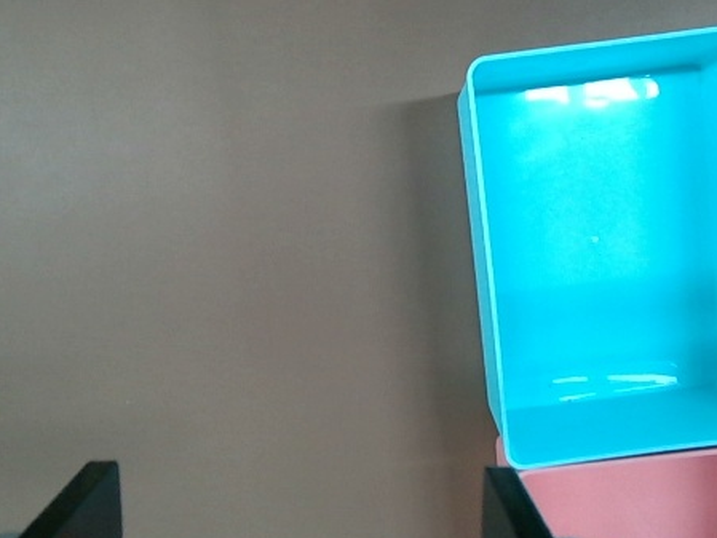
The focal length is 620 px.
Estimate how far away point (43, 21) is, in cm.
55.0
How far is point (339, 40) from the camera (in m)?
0.551
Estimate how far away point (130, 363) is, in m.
0.577
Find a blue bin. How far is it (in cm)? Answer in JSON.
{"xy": [633, 163], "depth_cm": 56.2}
